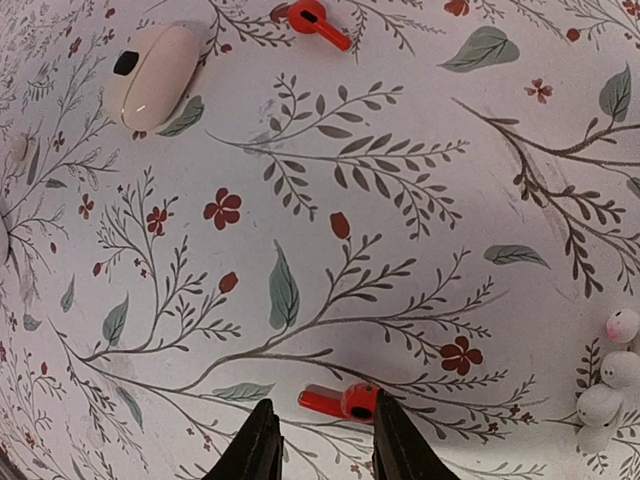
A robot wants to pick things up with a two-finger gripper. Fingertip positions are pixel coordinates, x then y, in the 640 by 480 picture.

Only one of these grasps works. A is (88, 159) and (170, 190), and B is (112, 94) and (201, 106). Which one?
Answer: B

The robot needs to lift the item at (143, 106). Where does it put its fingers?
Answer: [[119, 163], [217, 11]]

